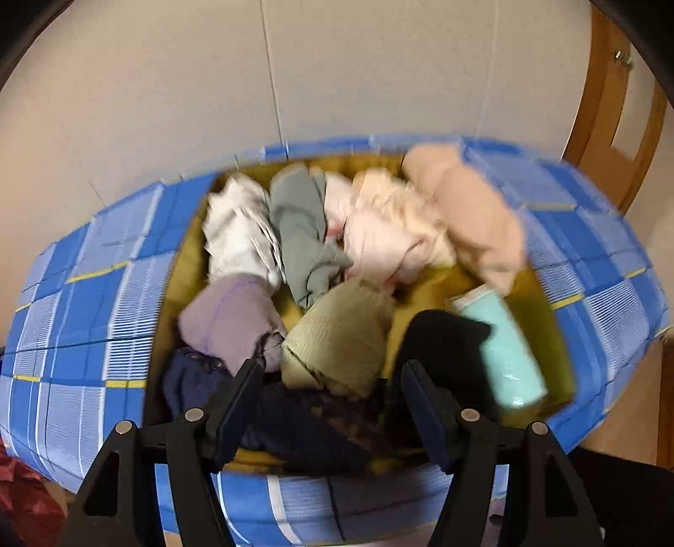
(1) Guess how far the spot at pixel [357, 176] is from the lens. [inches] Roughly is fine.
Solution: ~10 inches.
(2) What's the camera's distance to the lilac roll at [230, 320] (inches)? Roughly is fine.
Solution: ~6 inches.
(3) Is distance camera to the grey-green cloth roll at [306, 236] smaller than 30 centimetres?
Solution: Yes.
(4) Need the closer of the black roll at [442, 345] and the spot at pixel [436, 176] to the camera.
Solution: The black roll at [442, 345].
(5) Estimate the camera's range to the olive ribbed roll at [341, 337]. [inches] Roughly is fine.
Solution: ~6 inches.
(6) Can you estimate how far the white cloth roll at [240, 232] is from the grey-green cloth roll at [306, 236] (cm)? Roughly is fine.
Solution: ~5 centimetres.
